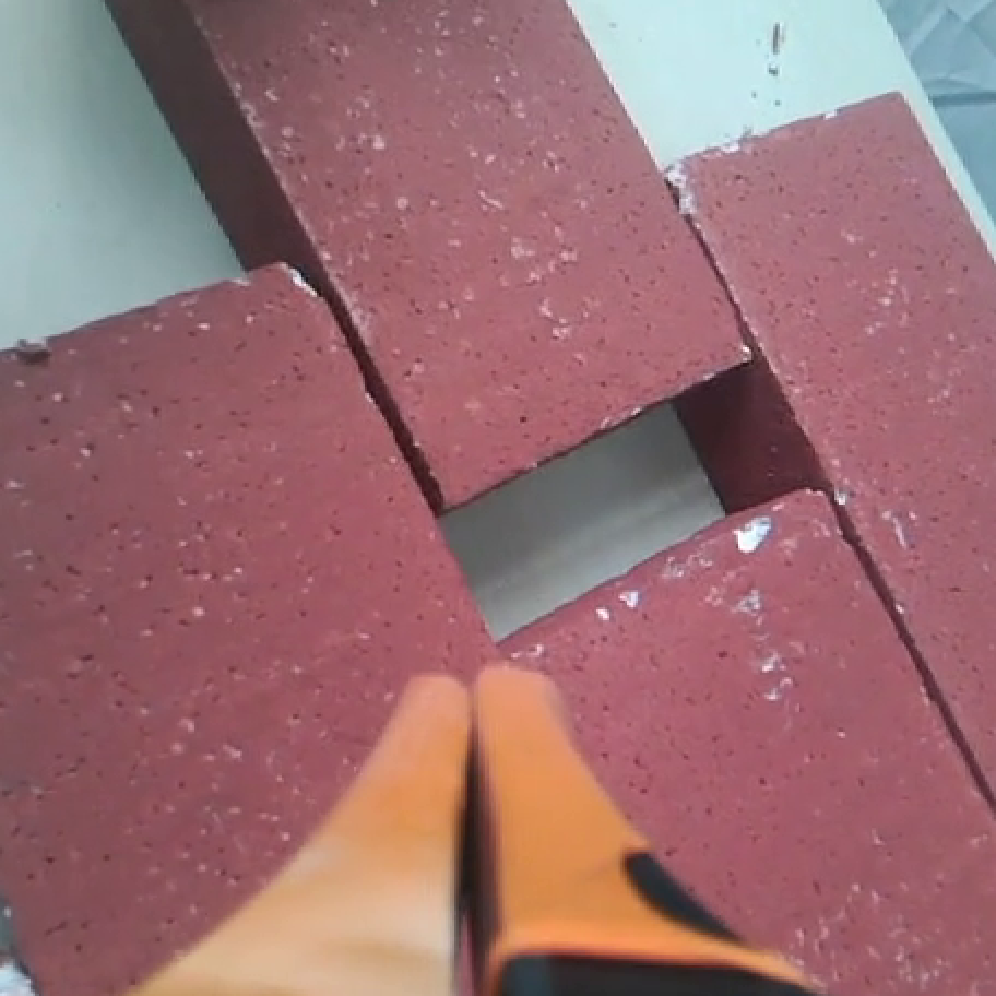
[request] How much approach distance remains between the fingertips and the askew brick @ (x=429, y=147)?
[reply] 209 millimeters
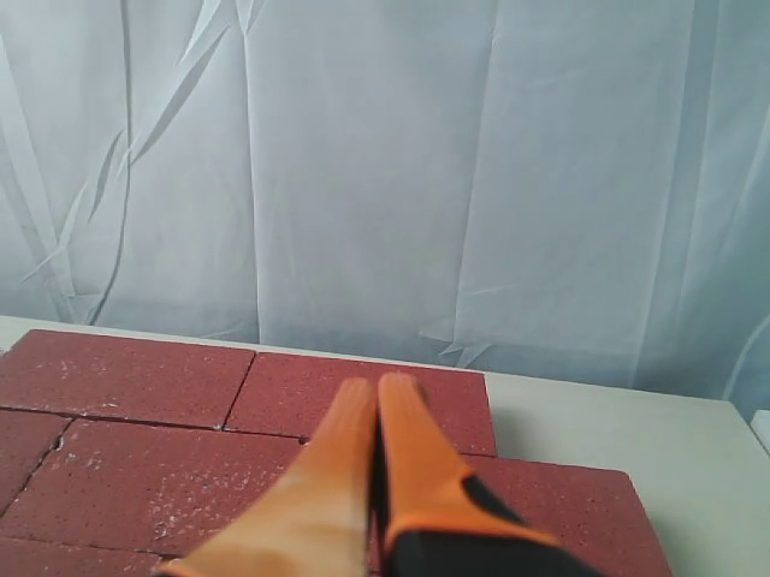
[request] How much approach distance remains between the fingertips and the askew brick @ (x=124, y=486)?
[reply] 265 millimeters
